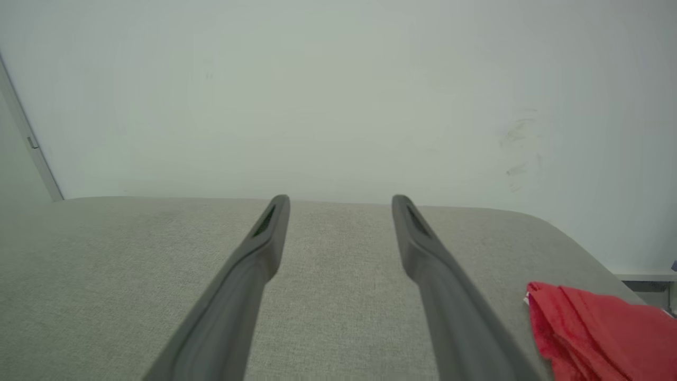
I'd like the distance from the camera to the spot at x=423, y=39.
Answer:
about 54.9cm
Estimate, in the real 3D scene, the distance from the spot at x=606, y=242 to the spot at x=73, y=146.
Answer:
about 157.3cm
Does the camera see the spot at x=201, y=199 from a shorter distance than the spot at x=211, y=115? (Y/N)
Answer:
Y
If I'm looking through this camera, how far away is the spot at x=73, y=146?
Answer:
about 77.7cm
Is the spot at x=421, y=268 more in the foreground than the spot at x=606, y=242? (Y/N)
Answer:
Y
Find the distance between the spot at x=119, y=207 and the camera.
Answer:
about 52.3cm
